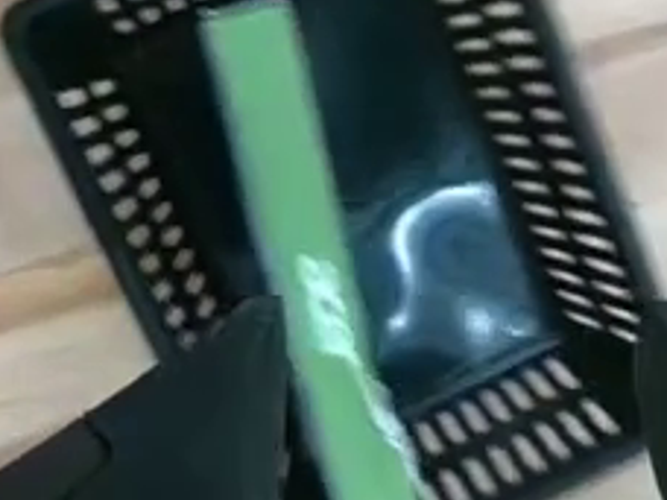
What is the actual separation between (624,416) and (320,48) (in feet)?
0.405

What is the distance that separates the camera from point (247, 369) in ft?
0.283

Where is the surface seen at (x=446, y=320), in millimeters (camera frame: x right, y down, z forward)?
(32, 20, 272)

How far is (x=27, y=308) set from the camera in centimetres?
26.1

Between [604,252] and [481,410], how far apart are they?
2.24 inches

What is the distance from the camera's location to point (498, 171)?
0.262 metres

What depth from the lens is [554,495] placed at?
23.1 centimetres

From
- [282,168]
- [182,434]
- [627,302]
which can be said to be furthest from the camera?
[627,302]

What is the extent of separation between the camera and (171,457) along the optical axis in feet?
0.228

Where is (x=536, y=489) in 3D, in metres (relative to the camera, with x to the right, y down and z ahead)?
(0.049, 0.057, 0.230)

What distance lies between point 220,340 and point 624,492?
0.231 m

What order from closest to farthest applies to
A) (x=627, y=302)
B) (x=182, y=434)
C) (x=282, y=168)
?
(x=182, y=434), (x=282, y=168), (x=627, y=302)

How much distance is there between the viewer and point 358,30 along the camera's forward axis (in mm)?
254

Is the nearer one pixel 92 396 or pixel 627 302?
pixel 627 302

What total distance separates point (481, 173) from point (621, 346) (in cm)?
6.1

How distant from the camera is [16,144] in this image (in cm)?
25.1

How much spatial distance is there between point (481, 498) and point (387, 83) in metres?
0.111

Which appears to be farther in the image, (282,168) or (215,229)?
(215,229)

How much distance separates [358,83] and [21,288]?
0.106 m

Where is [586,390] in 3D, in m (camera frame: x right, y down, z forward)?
(0.066, 0.036, 0.247)

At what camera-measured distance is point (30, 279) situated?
0.259m

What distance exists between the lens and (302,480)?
23.0 cm
